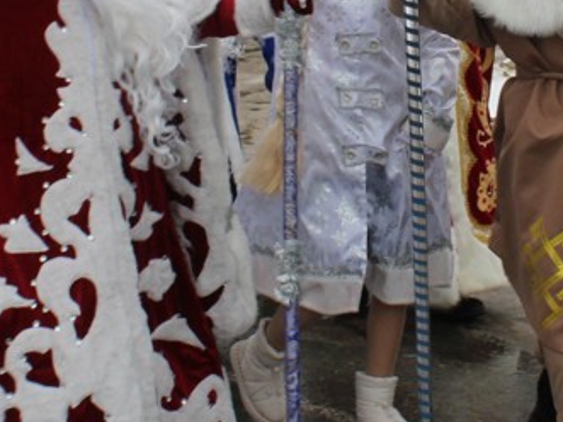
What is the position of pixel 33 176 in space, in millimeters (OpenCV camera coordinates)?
(-665, -95, 3809)

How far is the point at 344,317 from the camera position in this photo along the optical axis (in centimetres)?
604

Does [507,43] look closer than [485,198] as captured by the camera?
Yes

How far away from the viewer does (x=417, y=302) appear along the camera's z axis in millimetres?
4315

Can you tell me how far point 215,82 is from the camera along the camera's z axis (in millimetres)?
4304

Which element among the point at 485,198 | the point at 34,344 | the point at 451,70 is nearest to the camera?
the point at 34,344

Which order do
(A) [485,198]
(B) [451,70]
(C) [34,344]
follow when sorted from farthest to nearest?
(A) [485,198] > (B) [451,70] > (C) [34,344]

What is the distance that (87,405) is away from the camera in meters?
3.80

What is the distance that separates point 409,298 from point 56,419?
123cm

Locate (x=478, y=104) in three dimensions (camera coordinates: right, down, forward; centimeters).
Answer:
(83, -45, 589)

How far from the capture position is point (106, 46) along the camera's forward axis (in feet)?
12.8

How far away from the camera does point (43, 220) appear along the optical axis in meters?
3.80

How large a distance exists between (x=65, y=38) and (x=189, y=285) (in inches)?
33.3

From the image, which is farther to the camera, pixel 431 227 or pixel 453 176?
pixel 453 176

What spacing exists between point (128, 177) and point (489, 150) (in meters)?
2.34

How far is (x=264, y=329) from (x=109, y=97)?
1.11 meters

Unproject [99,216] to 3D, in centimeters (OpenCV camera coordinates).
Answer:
(-49, 1, 386)

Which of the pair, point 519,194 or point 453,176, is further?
point 453,176

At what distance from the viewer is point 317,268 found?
4.36 meters

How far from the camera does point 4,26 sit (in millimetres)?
3825

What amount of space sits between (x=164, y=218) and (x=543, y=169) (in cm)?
112

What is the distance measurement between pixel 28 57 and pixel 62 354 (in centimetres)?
80

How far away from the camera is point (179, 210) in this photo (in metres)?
4.24
